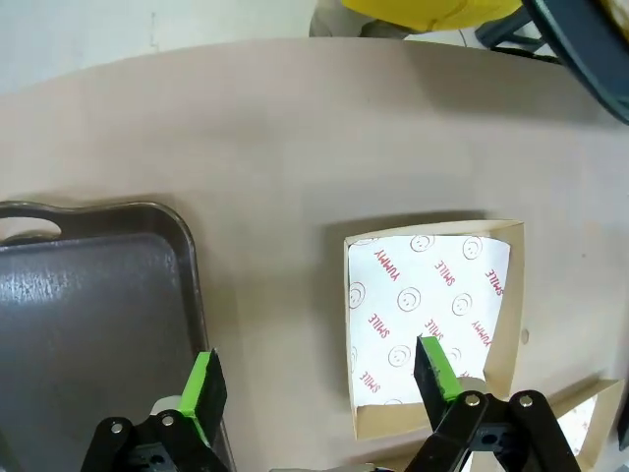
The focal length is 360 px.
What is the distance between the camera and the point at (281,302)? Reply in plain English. The camera depth at the point at (281,302) is 9.2 inches.
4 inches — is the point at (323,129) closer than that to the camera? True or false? false
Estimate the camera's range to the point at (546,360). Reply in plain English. Measured from the camera, the point at (546,360) is 10.7 inches away.
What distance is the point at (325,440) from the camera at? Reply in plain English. The photo places the point at (325,440) at a depth of 9.9 inches.
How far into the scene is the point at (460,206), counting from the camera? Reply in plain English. From the look of it, the point at (460,206) is 9.5 inches from the camera.
